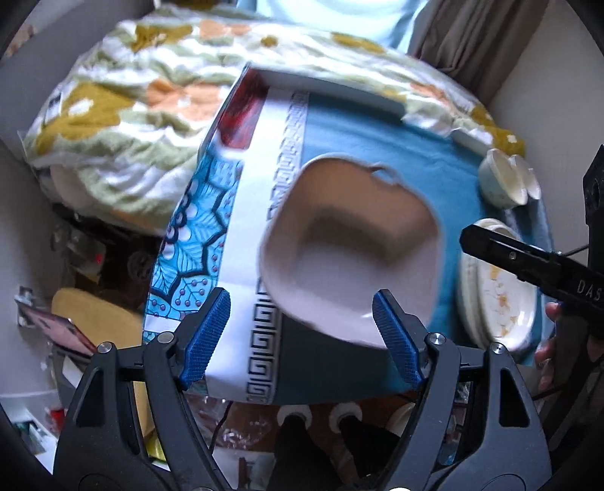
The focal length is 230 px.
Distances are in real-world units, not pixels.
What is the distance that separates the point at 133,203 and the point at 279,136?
35.6 cm

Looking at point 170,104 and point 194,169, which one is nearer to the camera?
point 194,169

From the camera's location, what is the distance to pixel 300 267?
220 mm

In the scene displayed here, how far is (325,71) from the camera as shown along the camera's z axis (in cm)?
66.5

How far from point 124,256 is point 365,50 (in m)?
1.34

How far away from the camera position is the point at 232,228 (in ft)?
0.74

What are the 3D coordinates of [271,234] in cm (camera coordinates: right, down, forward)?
(-2.2, 0.2, 16.5)

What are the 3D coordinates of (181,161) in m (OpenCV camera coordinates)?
(-0.261, -0.150, 0.435)

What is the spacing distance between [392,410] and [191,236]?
3.644 ft

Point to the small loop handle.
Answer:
[392,172]

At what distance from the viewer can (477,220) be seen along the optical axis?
30.0 cm

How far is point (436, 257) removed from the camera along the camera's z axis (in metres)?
0.18

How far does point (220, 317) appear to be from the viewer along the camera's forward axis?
3.99 inches

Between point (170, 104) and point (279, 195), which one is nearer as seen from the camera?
point (279, 195)

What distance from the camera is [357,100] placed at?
0.33 meters

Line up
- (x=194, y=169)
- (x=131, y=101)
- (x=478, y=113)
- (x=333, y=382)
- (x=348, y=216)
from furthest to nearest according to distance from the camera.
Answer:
(x=478, y=113) > (x=131, y=101) > (x=348, y=216) > (x=194, y=169) > (x=333, y=382)

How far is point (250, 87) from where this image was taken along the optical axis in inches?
11.10

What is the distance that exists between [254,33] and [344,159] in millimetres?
884
